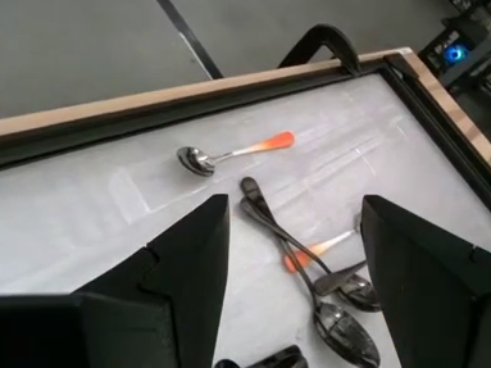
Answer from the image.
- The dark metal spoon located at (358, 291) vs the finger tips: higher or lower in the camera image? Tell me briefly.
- In the camera image, the dark metal spoon located at (358, 291) appears lower than the finger tips.
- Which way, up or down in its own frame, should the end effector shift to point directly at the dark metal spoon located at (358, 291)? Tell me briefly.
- You'd move down.
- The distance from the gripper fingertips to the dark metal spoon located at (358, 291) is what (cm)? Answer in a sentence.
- Right now, the dark metal spoon located at (358, 291) is 32.9 cm from the gripper tips.
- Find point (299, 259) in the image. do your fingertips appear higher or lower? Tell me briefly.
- In the image, the fingertips appear higher than point (299, 259).
